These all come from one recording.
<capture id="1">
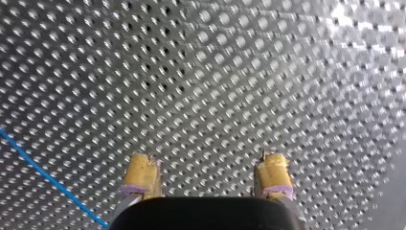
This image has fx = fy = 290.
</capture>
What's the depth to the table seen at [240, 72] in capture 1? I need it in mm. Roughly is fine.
314
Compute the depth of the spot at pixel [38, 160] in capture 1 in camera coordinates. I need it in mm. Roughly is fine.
379
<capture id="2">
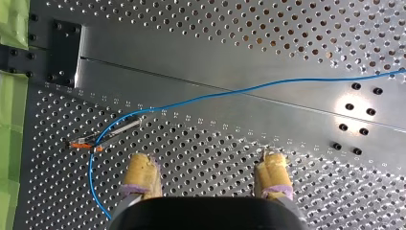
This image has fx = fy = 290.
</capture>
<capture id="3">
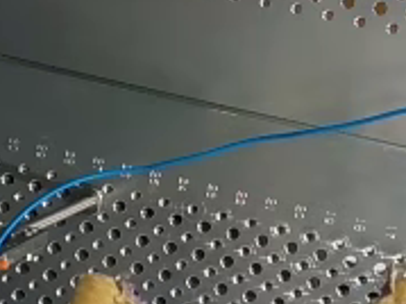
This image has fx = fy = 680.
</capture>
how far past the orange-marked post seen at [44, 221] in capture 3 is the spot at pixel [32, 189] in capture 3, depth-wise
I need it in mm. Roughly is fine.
84
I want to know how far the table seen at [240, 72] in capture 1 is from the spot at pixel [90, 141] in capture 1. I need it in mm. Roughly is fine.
203
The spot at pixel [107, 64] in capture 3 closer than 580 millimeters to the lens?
Yes
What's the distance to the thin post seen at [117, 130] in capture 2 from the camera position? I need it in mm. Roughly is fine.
388
